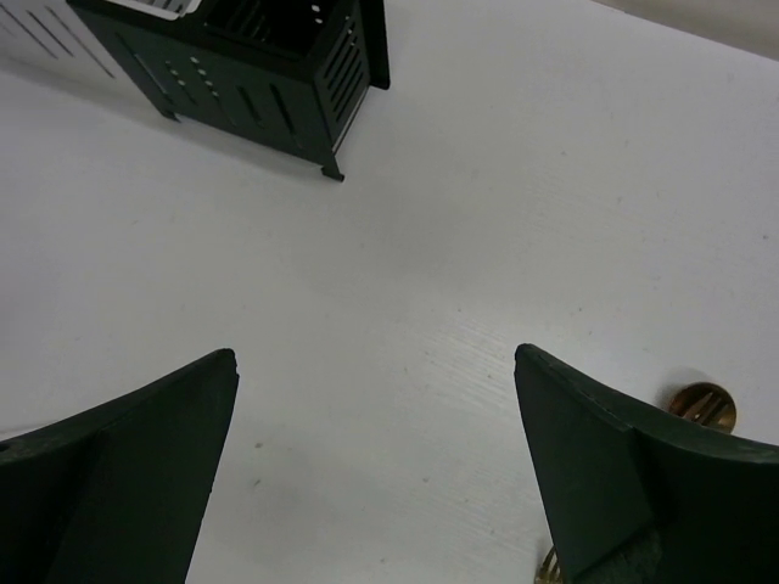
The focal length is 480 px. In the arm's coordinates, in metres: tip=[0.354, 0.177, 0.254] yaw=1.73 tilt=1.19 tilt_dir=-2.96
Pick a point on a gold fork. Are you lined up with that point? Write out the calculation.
Gold fork: at (704, 404)
Spot straight below the gripper: (402, 412)
Gap right in the image ≈ 0.217 m
Gap up in the image ≈ 0.001 m
Image right, in the arm's axes = (cos(yaw), sin(yaw)) = (cos(1.73), sin(1.73)) = (-0.159, 0.987)
Image up, in the arm's axes = (-sin(yaw), cos(yaw)) = (-0.987, -0.159)
Move = gap right * image right + gap up * image up = 0.217 * (-0.159, 0.987) + 0.001 * (-0.987, -0.159) = (-0.035, 0.214) m
Goal = tip + move = (0.354, 0.177) + (-0.035, 0.214) = (0.319, 0.391) m
Distance to move = sqrt((-0.035)^2 + 0.214^2) = 0.217 m
Lined up (within 0.02 m)? 0.217 >= 0.02, so no
